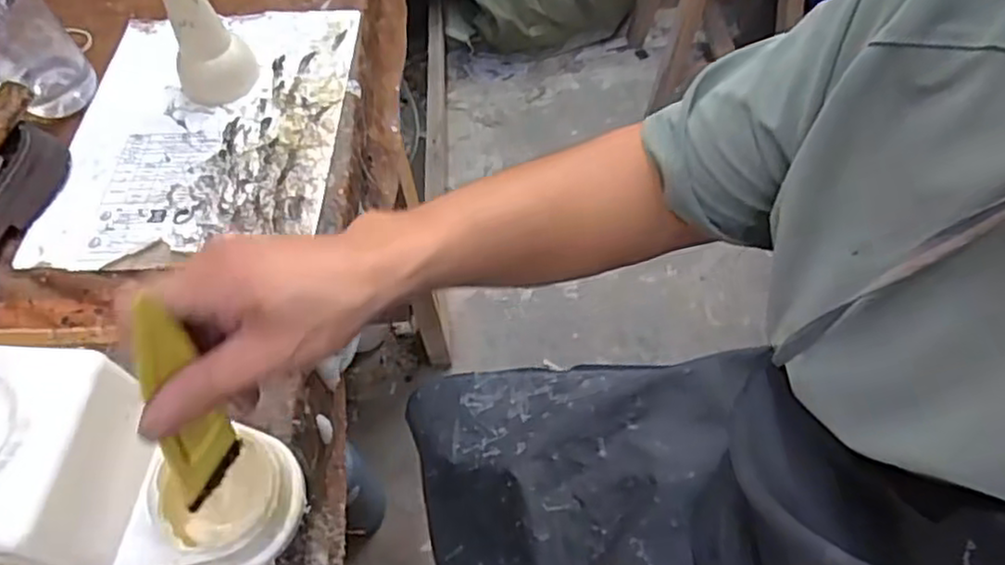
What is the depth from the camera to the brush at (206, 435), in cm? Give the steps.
Edges: (137, 300), (219, 484)
True size across the line of sight ≈ 9.2 cm
Apparent size = √((219 - 137)² + (484 - 300)²) = 201 px
Focal length ≈ 710 px
Distance from the camera = focal length · true size / apparent size = 710 · 9.2 / 201 = 32.5 cm
